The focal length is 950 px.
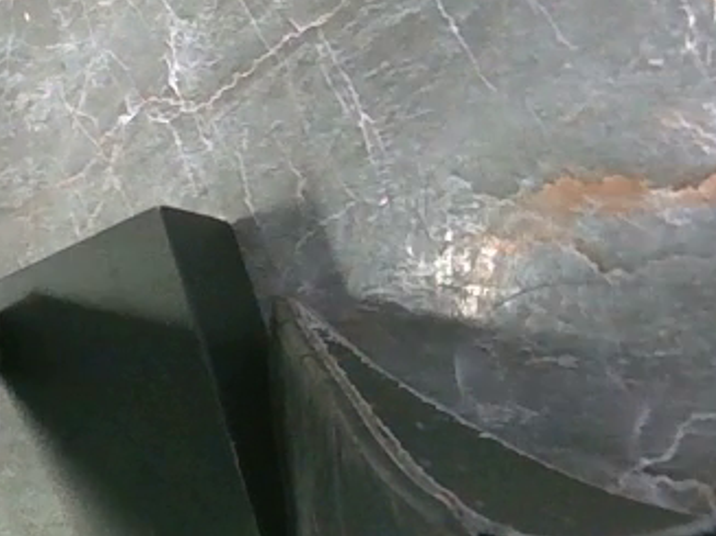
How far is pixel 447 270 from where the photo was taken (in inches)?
5.59

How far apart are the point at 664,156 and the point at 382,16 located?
0.149ft

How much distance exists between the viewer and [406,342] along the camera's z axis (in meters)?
0.146

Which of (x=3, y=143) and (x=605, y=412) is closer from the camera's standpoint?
(x=605, y=412)

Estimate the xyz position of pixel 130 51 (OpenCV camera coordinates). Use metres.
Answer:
(-0.043, -0.041, 0.172)

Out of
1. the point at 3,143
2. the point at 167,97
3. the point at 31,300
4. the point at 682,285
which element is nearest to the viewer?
the point at 682,285

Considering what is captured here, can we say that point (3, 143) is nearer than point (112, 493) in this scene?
No

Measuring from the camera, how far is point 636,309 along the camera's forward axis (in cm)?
12.9

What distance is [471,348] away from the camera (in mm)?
141

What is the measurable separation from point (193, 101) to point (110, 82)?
0.022 meters

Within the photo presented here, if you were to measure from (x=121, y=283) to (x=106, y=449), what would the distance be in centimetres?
2.6

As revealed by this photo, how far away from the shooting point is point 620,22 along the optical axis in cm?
12.9

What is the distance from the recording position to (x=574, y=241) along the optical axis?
13.3cm

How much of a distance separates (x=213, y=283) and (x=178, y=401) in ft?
0.064

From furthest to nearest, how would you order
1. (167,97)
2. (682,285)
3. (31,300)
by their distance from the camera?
(167,97) > (31,300) > (682,285)

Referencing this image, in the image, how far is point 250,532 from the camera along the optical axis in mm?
132

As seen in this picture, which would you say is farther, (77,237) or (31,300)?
(77,237)

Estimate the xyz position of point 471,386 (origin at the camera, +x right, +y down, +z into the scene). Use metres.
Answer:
(0.015, 0.016, 0.141)

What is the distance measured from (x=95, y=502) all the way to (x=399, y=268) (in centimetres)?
5.9

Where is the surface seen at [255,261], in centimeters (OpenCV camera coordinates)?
(-1.8, -0.1, 15.9)

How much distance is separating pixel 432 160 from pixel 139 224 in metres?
0.044

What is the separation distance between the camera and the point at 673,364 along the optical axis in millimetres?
128

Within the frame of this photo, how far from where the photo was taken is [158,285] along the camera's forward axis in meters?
0.138
